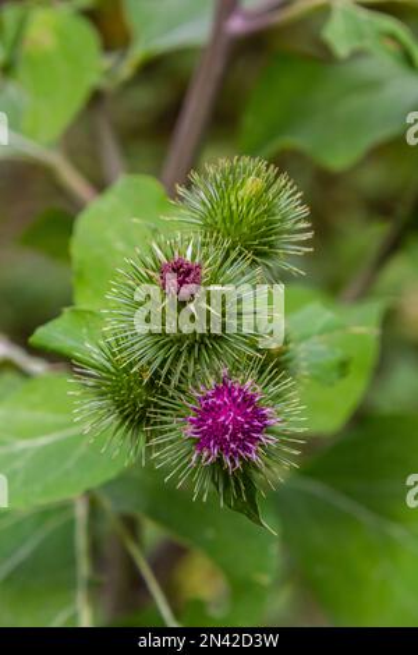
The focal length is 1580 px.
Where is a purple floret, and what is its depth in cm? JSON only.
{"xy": [230, 424], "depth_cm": 30.9}
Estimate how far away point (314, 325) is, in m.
0.393
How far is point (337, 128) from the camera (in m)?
0.496
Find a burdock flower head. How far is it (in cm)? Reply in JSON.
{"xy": [229, 432], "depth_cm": 30.9}
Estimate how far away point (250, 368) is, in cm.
32.3
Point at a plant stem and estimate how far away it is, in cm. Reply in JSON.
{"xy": [140, 563], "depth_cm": 42.4}
